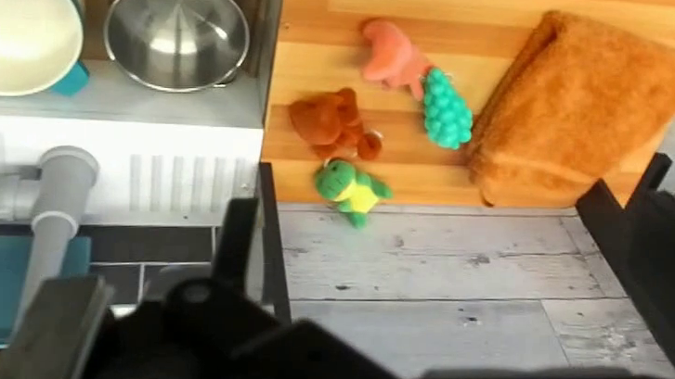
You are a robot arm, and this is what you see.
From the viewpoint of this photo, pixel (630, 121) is 60.5 centimetres away.
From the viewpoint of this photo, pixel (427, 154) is 63.2 centimetres away.
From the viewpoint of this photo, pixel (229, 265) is 12.6 centimetres away.
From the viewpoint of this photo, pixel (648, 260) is 15.6 centimetres away.
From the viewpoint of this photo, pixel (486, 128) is 59.7 centimetres away.
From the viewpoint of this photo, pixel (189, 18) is 58.2 centimetres away.
